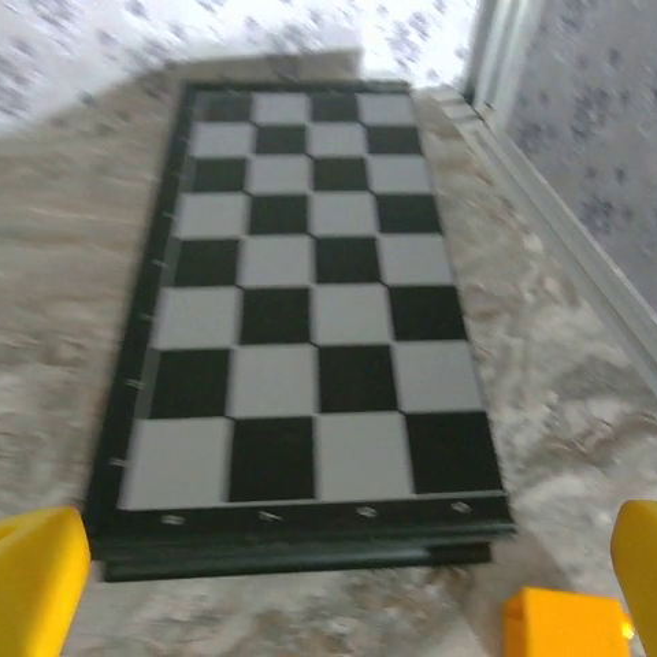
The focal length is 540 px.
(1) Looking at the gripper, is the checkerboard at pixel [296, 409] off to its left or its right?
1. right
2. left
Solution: 2.
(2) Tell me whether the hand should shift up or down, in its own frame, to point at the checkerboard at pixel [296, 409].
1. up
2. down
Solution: 2.
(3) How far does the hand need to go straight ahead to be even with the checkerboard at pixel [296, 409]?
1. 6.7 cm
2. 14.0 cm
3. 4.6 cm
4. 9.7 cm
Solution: 2.
